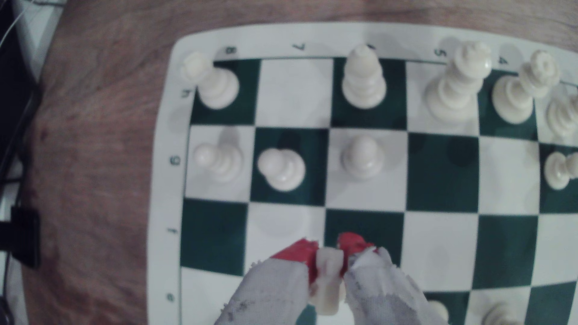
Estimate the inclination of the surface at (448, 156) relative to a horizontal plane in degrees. 1 degree.
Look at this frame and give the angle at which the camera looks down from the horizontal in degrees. 75 degrees.
